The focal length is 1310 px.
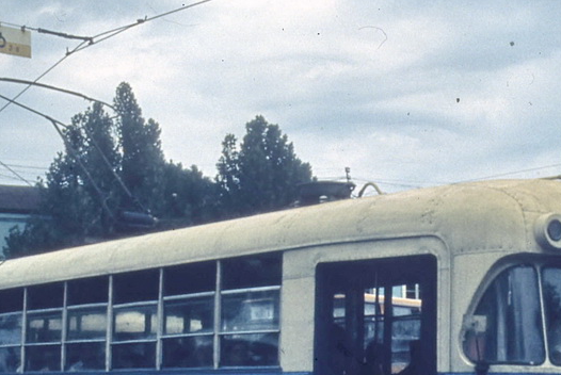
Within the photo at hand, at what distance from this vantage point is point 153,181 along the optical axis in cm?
4415

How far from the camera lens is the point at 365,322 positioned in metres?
9.99

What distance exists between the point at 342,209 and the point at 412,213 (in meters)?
0.82

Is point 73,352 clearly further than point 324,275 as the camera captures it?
Yes

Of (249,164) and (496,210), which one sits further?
(249,164)

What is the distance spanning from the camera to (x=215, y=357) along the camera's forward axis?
10.7 m

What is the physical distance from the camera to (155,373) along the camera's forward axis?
11.4 metres

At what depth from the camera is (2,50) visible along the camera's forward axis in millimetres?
17239

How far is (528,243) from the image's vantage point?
8719mm

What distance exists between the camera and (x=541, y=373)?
859 cm

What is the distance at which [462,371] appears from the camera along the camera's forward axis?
8.67 m

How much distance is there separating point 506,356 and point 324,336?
161cm

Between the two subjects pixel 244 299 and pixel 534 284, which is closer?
pixel 534 284

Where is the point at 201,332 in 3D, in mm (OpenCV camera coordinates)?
(-662, 1213, 10896)

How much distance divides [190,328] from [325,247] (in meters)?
1.84

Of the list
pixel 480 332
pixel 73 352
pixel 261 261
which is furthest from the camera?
pixel 73 352

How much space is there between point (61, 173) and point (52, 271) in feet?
101

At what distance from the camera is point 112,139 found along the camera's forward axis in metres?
45.8

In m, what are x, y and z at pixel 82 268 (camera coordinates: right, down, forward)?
(-1.93, 0.80, 12.85)

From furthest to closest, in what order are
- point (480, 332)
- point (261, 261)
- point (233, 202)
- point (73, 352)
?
point (233, 202), point (73, 352), point (261, 261), point (480, 332)

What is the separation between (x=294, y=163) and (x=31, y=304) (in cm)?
3062

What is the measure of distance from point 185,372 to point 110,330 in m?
1.50

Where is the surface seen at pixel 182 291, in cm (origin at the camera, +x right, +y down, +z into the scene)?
(-83, 89, 1123)
